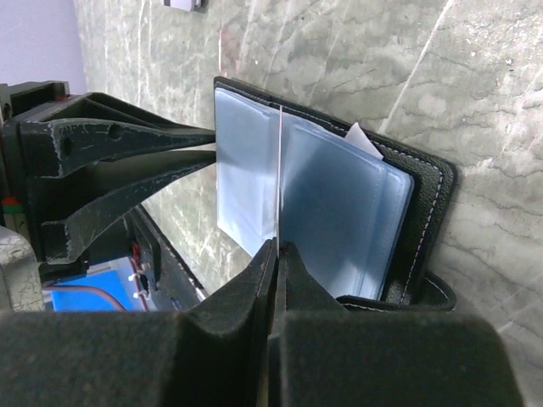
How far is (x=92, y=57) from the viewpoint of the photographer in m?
0.553

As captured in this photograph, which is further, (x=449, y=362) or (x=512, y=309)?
(x=512, y=309)

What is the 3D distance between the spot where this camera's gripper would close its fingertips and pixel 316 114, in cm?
6.1

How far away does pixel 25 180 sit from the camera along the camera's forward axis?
5.90 inches

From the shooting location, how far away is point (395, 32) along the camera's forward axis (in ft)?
0.403

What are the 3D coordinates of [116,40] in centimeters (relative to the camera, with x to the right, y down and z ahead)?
(-17.5, -18.5, 42.5)

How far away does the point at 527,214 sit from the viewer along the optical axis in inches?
3.90

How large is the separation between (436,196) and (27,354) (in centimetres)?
11.3

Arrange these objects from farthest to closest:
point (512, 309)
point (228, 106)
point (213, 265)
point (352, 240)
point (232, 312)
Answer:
1. point (213, 265)
2. point (228, 106)
3. point (352, 240)
4. point (512, 309)
5. point (232, 312)

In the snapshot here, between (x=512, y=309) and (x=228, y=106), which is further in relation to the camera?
(x=228, y=106)

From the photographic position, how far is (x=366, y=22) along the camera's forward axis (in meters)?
0.132

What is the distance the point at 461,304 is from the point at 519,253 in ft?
0.095

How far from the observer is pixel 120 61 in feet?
1.410

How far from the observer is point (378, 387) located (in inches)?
1.13

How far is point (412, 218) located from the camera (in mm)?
123

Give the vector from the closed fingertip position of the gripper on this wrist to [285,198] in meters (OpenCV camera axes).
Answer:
(0.003, -0.020, 0.030)

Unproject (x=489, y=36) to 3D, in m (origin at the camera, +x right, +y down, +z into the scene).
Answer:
(0.061, -0.047, 0.098)

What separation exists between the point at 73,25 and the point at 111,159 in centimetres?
55.5

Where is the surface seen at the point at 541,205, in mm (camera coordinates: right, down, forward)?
(74, 1, 96)

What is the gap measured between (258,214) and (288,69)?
7.8 cm

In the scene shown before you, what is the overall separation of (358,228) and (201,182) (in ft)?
0.598

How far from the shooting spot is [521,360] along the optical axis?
10.8 cm

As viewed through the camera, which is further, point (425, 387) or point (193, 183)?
point (193, 183)

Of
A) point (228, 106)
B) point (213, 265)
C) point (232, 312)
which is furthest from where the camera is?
point (213, 265)

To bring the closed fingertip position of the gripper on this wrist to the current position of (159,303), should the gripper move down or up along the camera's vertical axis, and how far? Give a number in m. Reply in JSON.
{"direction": "down", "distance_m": 0.113}

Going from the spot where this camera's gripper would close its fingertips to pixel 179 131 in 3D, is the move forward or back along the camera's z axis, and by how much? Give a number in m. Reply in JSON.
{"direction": "forward", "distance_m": 0.073}

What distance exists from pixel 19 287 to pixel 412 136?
0.134 meters
